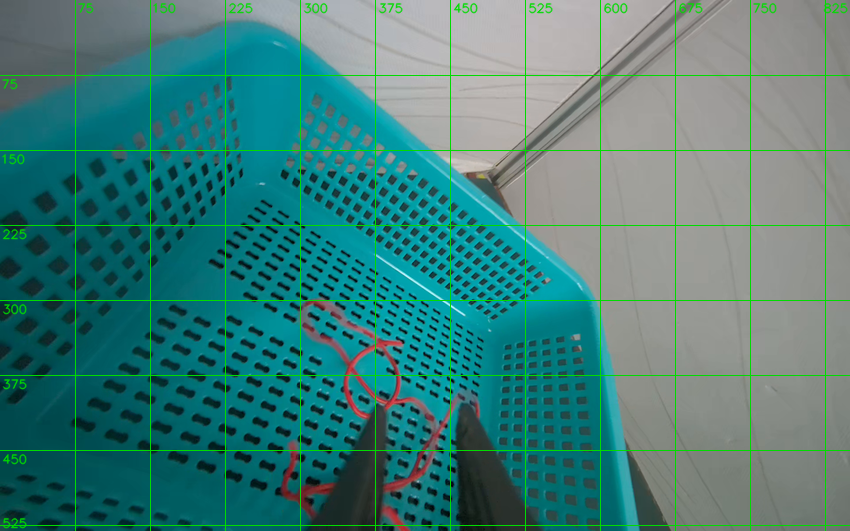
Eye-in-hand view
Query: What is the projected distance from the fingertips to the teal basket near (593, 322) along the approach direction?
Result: 152 millimetres
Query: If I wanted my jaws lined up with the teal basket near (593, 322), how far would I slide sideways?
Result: 157 millimetres to the right
